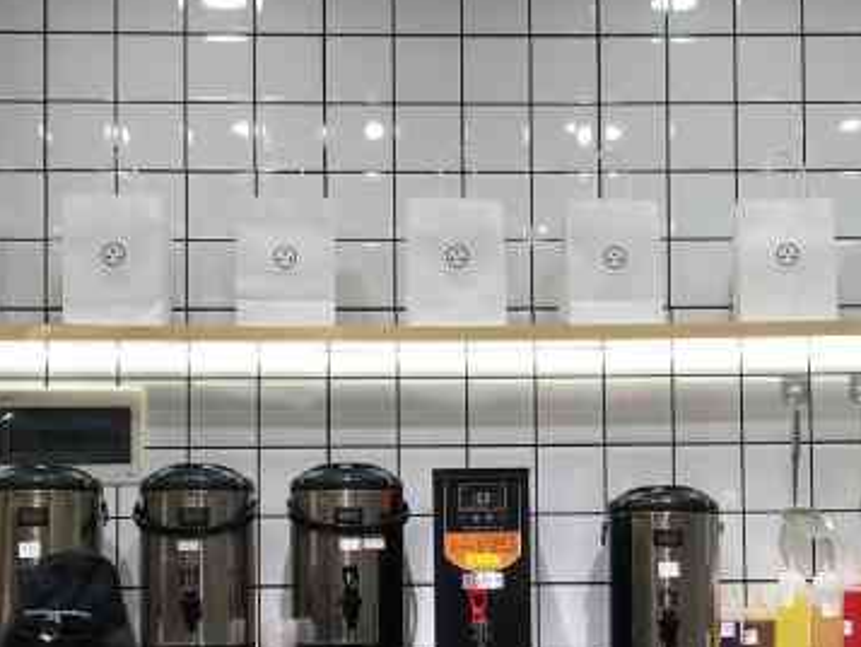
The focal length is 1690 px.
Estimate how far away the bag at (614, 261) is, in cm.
359.1
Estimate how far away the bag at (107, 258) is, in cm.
359.2
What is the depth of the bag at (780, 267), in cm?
364.9
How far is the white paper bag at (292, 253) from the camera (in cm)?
360.5
